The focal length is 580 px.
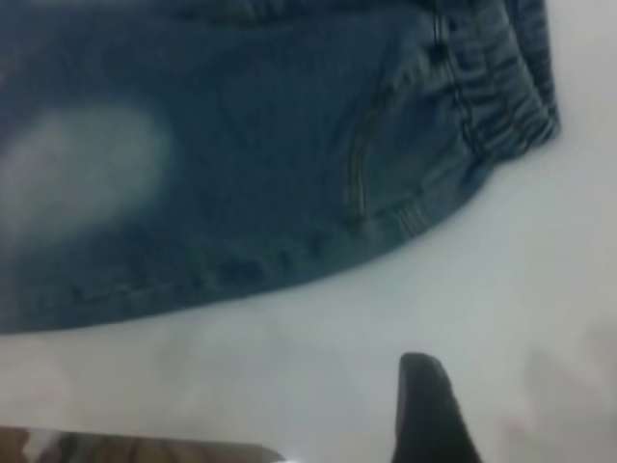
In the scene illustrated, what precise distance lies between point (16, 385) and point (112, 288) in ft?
0.34

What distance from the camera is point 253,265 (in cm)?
36.2

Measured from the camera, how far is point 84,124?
427 millimetres

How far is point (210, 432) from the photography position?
0.36 metres

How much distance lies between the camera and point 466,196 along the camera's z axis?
325mm

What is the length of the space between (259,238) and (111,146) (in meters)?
0.14

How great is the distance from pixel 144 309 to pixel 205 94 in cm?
14.9

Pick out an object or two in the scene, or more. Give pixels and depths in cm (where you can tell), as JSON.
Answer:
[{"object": "waistband", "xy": [491, 86], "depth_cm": 32.8}, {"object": "brownish strip", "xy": [126, 451]}]

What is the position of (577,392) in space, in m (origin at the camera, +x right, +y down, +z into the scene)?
(0.137, 0.078, 0.295)

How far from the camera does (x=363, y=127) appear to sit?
1.154ft

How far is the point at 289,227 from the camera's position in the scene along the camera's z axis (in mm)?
359

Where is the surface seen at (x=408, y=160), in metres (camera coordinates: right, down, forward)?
(0.060, -0.044, 0.338)

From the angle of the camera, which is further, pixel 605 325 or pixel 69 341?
pixel 69 341

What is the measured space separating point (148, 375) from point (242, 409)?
0.07m

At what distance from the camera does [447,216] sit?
328 mm

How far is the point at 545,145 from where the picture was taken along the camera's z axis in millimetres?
317

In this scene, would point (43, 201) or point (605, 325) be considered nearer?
point (605, 325)

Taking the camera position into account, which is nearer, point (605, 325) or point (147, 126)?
point (605, 325)
